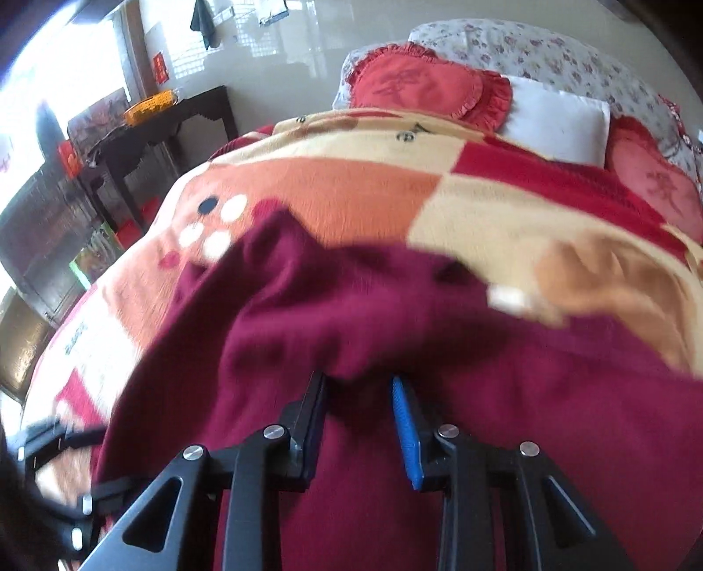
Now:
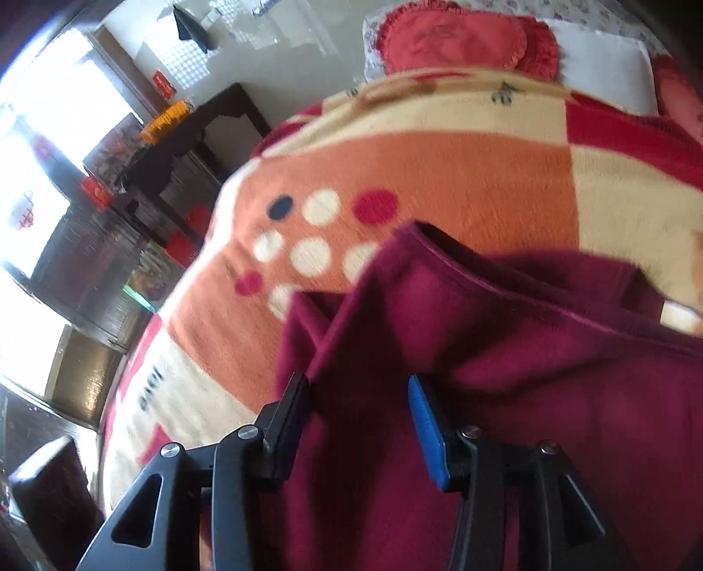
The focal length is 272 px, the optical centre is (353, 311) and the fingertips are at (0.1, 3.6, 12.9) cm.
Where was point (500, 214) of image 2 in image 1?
[347, 217]
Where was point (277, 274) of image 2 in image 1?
[191, 255]
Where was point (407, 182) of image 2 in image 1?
[295, 193]
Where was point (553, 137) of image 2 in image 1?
[434, 167]
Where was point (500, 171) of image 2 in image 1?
[367, 189]
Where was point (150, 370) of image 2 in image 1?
[79, 324]
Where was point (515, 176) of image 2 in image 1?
[377, 193]
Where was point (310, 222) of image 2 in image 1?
[223, 219]
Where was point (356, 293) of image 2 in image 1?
[219, 262]
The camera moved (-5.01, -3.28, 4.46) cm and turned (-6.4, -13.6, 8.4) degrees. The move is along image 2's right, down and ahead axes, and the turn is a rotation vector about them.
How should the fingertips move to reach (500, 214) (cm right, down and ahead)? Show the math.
Match in image 1: (347, 217)
Lens distortion: too large to triangulate
Depth ~ 12.1 cm
Right of the camera ~ 7.7 cm
Down from the camera ~ -5.1 cm
Offset = (right, down, depth) - fingertips = (7.7, -5.1, 12.1) - (0.1, 3.6, 12.9) = (7.6, -8.7, -0.8) cm
Between the fingers? no
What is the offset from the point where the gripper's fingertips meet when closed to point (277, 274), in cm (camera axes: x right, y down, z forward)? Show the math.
Match in image 1: (191, 255)
Lens distortion: too large to triangulate
Depth ~ 21.0 cm
Right of the camera = (x - centre x) * depth / focal length = (277 - 353) * 21.0 / 272 = -5.9 cm
Down from the camera = (y - centre y) * depth / focal length = (274 - 311) * 21.0 / 272 = -2.9 cm
Offset = (right, down, depth) - fingertips = (-5.9, -2.9, 21.0) - (0.1, 3.6, 12.9) = (-6.0, -6.5, 8.1) cm
Between the fingers? no
